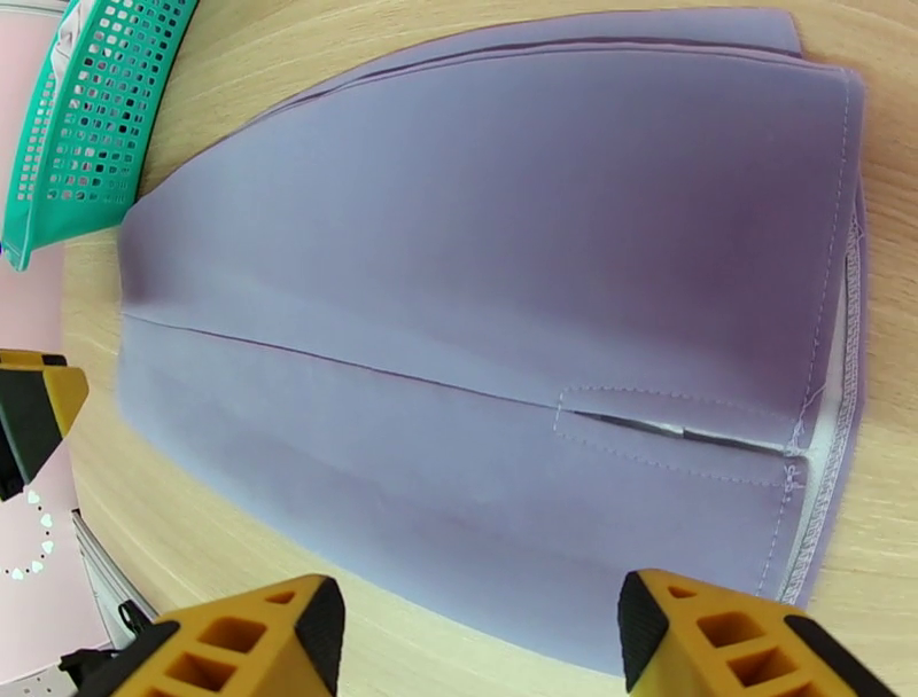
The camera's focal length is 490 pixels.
Prompt: how do i move the hand so it points straight at the grey-lavender garment seen at (415, 300), left/right and up/down
Response: Translate 25 millimetres left and 21 millimetres up.

Prompt: tcp to the grey-lavender garment seen at (415, 300) along the approach axis, how far
Response: About 117 millimetres.

